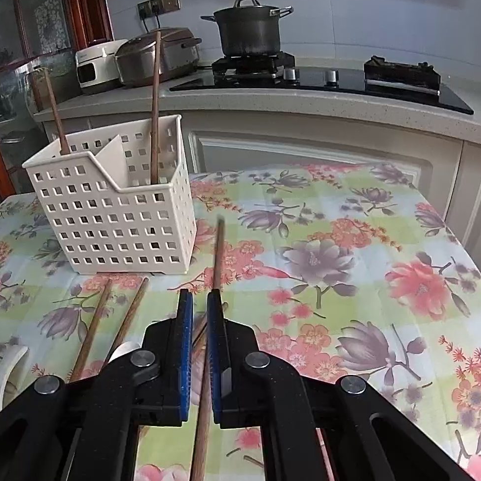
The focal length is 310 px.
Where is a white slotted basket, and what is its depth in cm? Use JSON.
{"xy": [112, 221], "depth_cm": 28.9}
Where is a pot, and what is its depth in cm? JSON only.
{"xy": [247, 28], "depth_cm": 74.4}
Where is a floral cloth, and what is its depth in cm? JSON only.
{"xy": [344, 270], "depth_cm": 28.7}
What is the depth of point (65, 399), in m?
0.062
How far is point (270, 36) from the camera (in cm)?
76.0
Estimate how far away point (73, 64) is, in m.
1.445
